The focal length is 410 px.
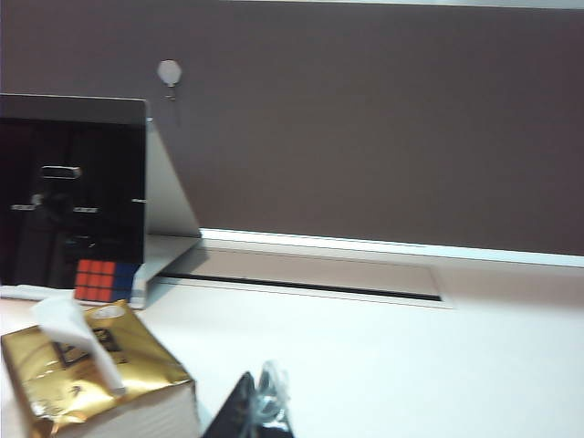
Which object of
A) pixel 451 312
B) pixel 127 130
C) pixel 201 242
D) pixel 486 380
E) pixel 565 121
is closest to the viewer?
pixel 486 380

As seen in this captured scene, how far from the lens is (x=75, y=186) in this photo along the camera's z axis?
0.464 meters

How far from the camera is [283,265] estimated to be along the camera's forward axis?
589 millimetres

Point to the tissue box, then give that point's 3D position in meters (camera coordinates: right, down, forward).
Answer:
(92, 378), at (-0.132, 0.103, 0.268)

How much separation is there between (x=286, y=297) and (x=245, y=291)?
0.053m

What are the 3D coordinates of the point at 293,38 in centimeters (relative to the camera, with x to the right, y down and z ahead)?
(-0.5, -23.3, 54.3)

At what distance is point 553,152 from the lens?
564 millimetres

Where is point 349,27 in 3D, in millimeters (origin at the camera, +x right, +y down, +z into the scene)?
(67, -242, 532)

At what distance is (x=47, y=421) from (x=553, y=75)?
62.7 centimetres

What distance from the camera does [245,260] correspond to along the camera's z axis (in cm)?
60.0

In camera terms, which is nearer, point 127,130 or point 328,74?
point 127,130

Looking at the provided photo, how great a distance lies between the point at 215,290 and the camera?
51.4cm

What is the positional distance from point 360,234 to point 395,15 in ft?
0.994

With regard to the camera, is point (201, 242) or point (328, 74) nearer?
point (328, 74)

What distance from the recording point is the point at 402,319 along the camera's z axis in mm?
469

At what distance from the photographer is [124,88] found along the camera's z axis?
0.589 meters

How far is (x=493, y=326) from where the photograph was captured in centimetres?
46.4

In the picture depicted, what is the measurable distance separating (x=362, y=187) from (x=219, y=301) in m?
0.264
